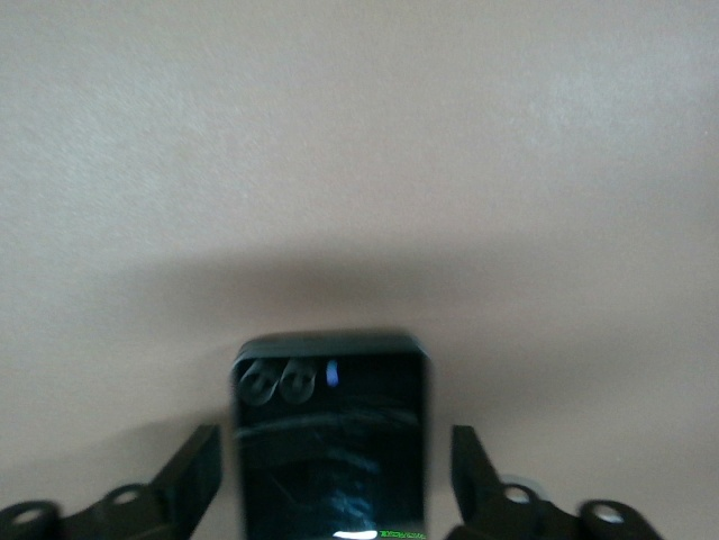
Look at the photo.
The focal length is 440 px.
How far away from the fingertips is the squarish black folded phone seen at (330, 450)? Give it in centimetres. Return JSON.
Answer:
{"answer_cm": 0.7}
